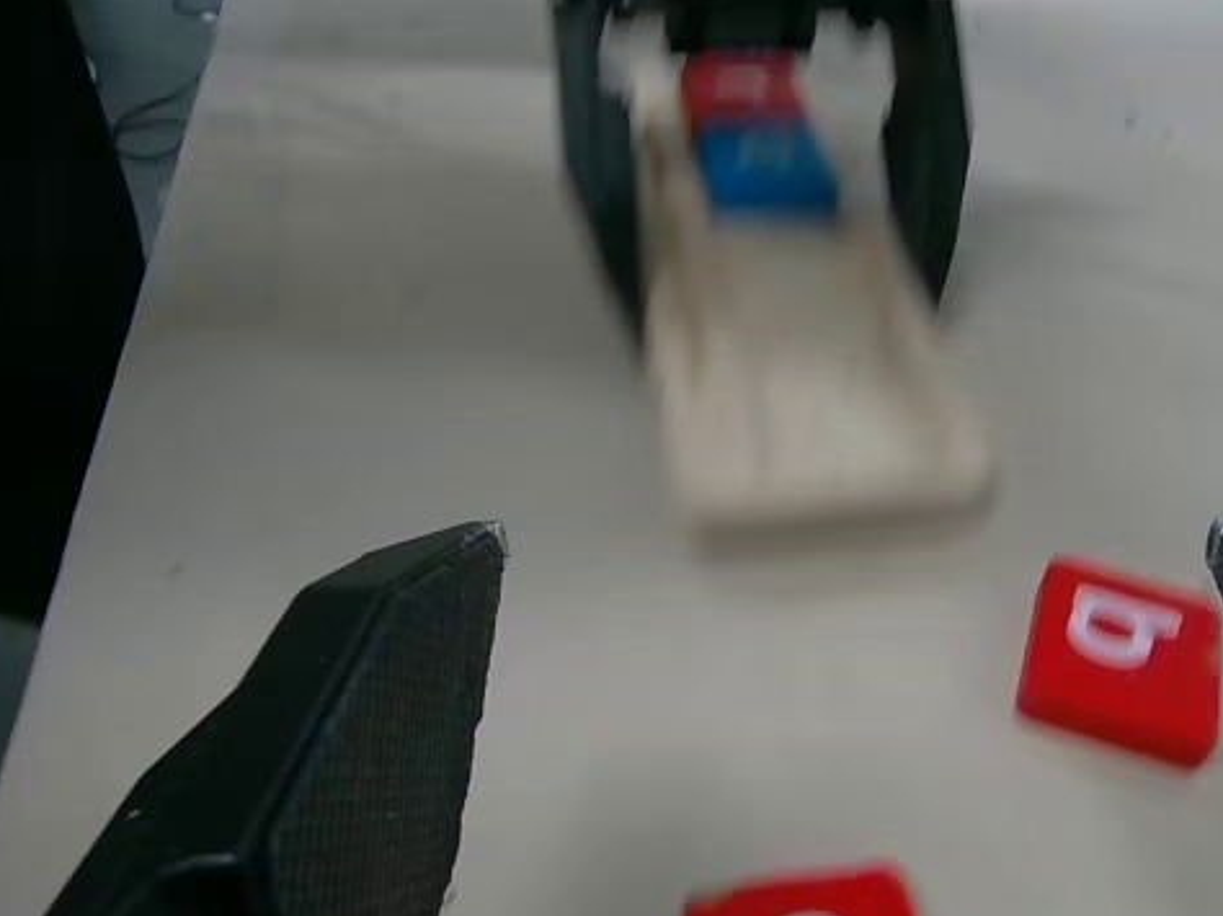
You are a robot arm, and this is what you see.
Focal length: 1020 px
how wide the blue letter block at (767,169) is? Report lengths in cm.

3.0 cm or so.

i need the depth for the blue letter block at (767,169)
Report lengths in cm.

Somewhere near 24.0 cm.

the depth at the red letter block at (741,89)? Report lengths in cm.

Approximately 25.9 cm.

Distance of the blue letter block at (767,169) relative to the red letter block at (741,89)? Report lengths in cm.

I get 3.2 cm.

